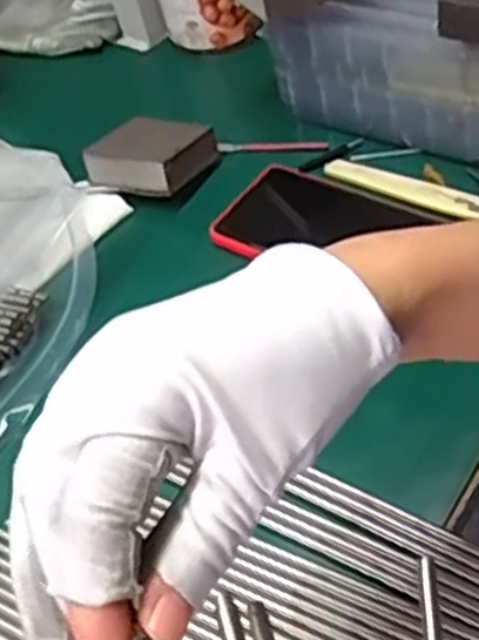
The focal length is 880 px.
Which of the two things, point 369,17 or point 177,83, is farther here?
point 177,83

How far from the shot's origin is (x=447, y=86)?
54.1 cm

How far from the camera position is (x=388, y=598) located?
39.2cm

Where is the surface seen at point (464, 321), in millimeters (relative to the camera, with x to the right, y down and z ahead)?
(76, 0, 290)

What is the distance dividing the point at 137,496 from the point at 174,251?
410mm

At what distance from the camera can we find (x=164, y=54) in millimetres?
757

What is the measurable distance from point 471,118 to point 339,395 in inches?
14.23

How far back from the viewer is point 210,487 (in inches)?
9.06

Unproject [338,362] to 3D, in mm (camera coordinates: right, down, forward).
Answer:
(28, 12, 244)

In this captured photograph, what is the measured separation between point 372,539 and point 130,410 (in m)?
0.227

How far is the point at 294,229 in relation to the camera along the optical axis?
698 mm

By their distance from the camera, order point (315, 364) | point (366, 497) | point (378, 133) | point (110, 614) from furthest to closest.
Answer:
point (378, 133)
point (366, 497)
point (315, 364)
point (110, 614)

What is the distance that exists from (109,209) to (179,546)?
0.416m

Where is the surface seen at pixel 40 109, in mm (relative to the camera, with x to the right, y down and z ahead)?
(-167, -179, 771)

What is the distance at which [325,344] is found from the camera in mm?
241

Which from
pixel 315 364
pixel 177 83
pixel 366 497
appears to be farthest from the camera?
pixel 177 83

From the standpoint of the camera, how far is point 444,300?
0.912 ft

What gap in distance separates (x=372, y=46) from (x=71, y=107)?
319 millimetres

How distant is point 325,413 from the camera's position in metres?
0.241

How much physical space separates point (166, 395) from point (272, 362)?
3.0cm

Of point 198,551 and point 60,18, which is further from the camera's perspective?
point 60,18

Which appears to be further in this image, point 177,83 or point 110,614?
point 177,83

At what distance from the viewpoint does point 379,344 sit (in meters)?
0.251
